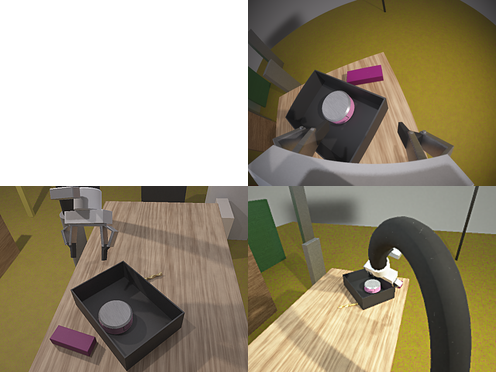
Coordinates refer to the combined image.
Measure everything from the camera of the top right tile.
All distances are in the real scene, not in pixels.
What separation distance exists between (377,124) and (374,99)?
5.6 cm

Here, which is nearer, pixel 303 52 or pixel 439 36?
pixel 439 36

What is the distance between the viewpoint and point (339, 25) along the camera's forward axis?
2.27 meters

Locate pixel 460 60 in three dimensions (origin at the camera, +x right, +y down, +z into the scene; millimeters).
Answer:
(1278, -469, 1214)

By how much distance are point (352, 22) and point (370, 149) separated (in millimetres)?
2659

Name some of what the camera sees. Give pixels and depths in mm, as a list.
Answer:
- can (338, 107): 262 mm
- block (365, 75): 303 mm
- bin (345, 132): 266 mm

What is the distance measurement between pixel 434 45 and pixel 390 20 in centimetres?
110.1

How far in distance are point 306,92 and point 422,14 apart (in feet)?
8.87

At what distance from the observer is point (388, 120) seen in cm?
26.1

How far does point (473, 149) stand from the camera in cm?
72.7

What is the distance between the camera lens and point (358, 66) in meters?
0.36

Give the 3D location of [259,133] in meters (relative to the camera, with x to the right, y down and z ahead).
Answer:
(-1.328, 0.476, 0.761)

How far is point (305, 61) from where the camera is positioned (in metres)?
1.90

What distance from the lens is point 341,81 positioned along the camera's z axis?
26.1 cm

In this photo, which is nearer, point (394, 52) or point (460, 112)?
point (460, 112)

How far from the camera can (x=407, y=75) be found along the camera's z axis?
1284 millimetres

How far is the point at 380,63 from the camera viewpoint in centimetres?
34.3

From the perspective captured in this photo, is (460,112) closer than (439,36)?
Yes
